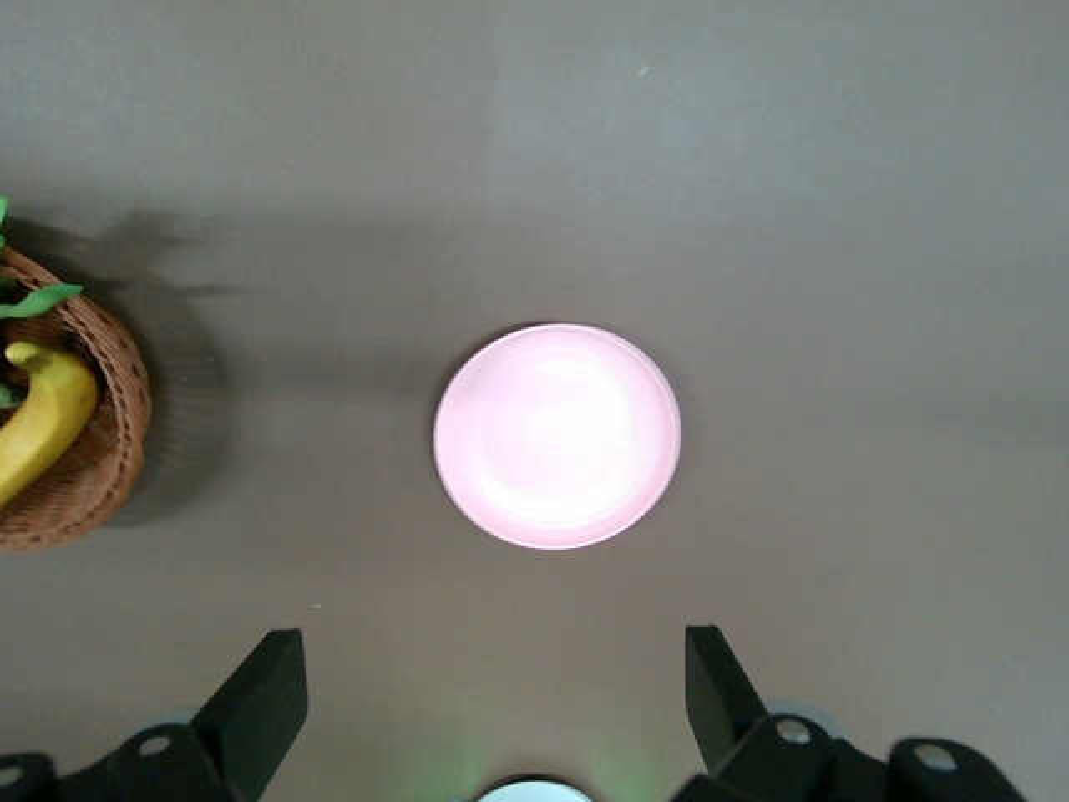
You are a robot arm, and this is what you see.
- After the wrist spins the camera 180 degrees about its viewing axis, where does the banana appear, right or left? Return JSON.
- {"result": "right"}
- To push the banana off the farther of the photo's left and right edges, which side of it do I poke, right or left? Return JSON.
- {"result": "left"}
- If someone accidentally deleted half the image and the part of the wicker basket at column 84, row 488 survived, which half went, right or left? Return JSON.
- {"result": "right"}
